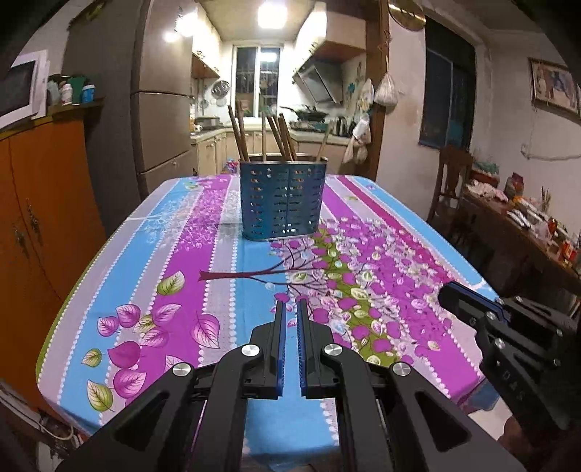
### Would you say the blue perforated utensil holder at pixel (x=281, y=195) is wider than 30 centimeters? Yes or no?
No.

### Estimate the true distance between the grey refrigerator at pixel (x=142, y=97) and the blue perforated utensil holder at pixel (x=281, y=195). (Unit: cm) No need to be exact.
Approx. 80 centimeters.

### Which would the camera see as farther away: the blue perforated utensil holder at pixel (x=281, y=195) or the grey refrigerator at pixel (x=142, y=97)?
The grey refrigerator.

